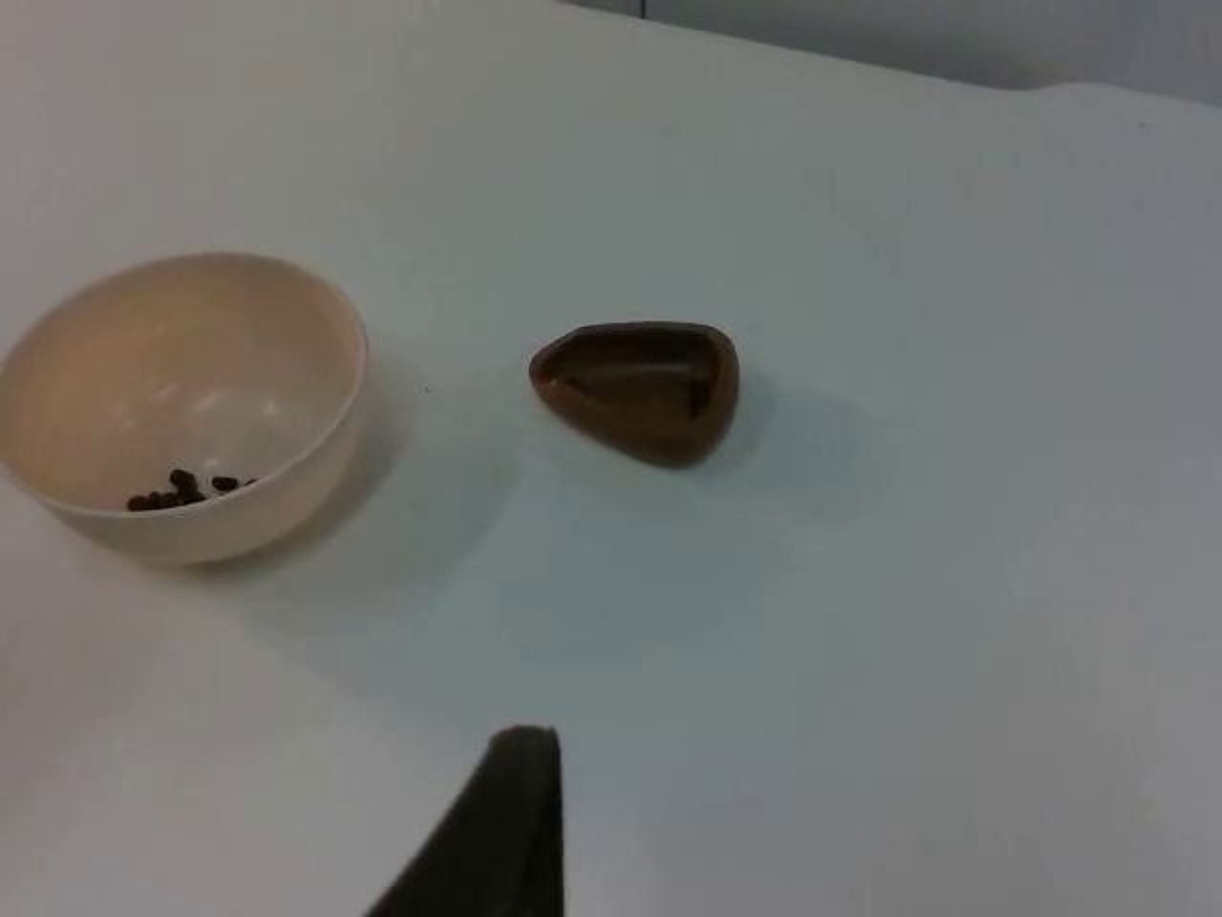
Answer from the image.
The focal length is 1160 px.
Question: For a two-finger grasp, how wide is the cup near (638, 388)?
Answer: 88 millimetres

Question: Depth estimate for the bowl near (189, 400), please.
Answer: 519 millimetres

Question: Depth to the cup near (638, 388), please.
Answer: 525 millimetres

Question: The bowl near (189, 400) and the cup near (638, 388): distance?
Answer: 199 millimetres

